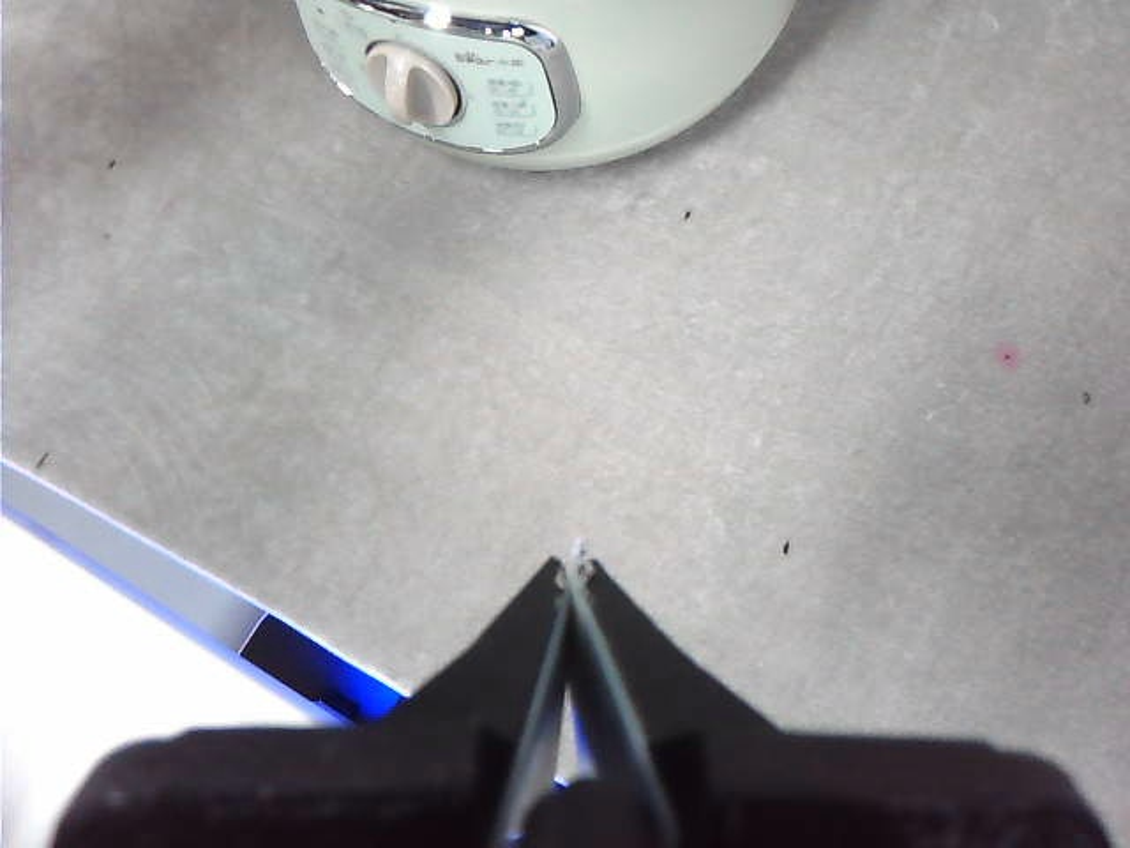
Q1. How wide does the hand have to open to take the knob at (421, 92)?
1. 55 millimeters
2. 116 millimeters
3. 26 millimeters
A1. 3

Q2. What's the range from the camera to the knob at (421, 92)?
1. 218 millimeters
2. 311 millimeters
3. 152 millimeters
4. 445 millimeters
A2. 2

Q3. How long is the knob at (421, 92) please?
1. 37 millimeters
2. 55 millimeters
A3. 1

